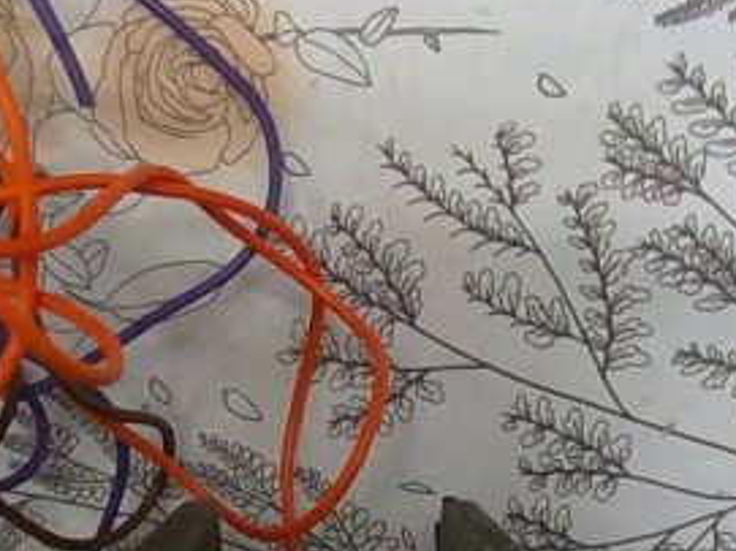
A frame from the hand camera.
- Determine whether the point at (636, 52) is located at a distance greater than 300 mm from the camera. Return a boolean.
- false
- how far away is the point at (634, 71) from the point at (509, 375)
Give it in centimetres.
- 4.5 cm
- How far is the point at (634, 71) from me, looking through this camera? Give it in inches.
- 5.8 in
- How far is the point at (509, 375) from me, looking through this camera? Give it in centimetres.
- 15.4 cm
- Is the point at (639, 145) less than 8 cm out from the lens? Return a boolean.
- false
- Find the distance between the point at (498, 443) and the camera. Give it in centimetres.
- 15.5 cm
